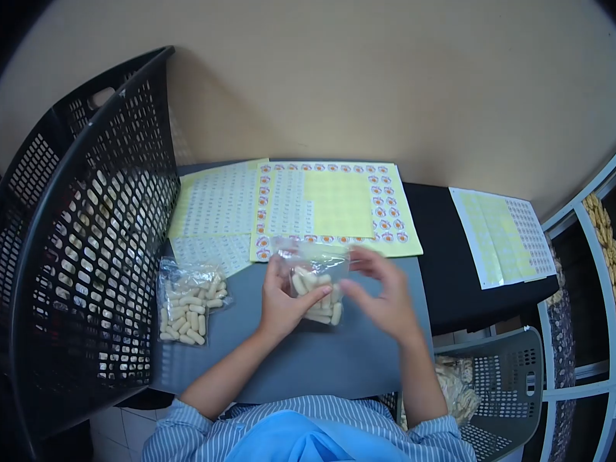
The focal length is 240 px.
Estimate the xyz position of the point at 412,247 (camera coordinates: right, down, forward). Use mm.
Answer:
(203, 30, 430)

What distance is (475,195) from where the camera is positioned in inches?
24.60

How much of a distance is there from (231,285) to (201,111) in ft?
1.138

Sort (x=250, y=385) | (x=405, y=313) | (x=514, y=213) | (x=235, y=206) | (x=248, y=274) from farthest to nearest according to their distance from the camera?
(x=514, y=213), (x=235, y=206), (x=248, y=274), (x=250, y=385), (x=405, y=313)

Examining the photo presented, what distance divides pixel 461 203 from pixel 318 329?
1.843 ft

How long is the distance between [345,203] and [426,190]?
0.325m

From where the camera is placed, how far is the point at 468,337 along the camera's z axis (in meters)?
1.288

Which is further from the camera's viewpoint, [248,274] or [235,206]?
[235,206]

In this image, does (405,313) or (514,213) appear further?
(514,213)

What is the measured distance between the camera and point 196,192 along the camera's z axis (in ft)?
1.595

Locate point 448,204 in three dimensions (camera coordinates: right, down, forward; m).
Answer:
(0.410, -0.082, 0.606)

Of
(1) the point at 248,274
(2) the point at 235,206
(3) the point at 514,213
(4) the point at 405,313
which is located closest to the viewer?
(4) the point at 405,313

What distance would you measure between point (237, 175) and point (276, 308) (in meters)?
0.334

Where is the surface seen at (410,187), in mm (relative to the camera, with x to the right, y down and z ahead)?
(301, -132, 648)

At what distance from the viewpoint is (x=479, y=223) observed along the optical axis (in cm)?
57.1

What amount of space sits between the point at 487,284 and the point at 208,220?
0.692 meters

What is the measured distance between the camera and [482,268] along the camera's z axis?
1.637 ft

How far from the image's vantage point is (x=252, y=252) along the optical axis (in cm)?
41.2

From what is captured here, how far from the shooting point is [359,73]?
0.471m

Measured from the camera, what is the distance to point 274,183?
0.502 metres

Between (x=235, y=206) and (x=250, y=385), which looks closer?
(x=250, y=385)

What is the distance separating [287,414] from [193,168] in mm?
546

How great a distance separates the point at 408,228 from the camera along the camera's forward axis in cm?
45.7
